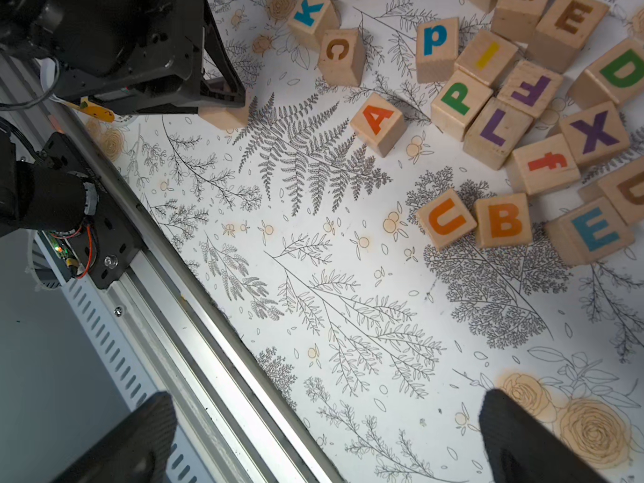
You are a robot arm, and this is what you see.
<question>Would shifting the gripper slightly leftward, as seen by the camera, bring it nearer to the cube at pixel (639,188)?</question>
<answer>no</answer>
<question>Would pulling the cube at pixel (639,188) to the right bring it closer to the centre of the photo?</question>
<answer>no</answer>
